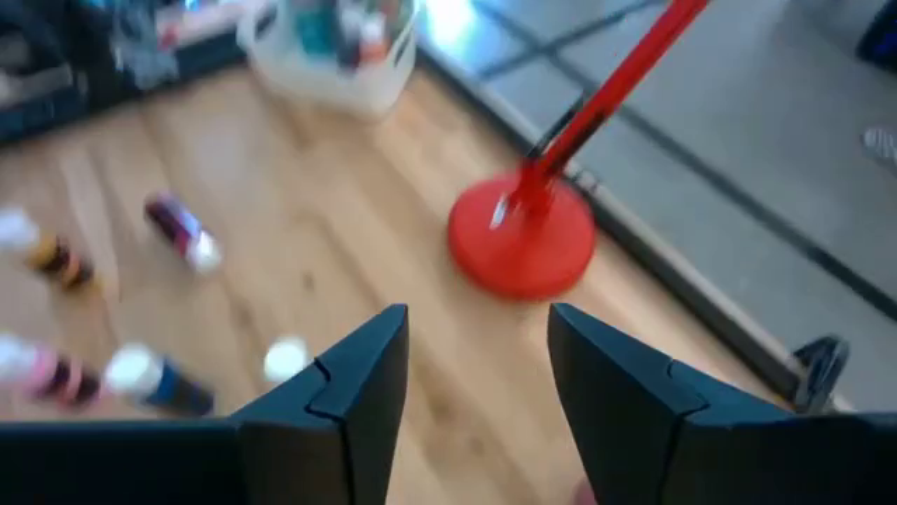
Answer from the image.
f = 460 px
**Question:** Tell me the distance from the camera to the bottle located at (48, 254). I need it in centimetres.
**Answer:** Approx. 38.6 centimeters

**Question:** Left or right: where is the bottle located at (48, 254) relative to the jaws?
**Answer:** Left

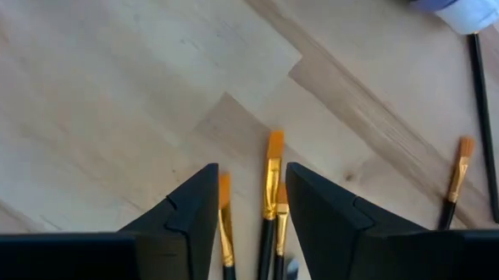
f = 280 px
**Question:** Tell me the distance from the camera to the thin wooden-handled paintbrush located at (466, 148). I need it in centimetres.
**Answer:** Approx. 17.2 centimeters

**Question:** Left or right: where is the thin wooden-handled paintbrush located at (466, 148) relative to the jaws?
**Answer:** Right

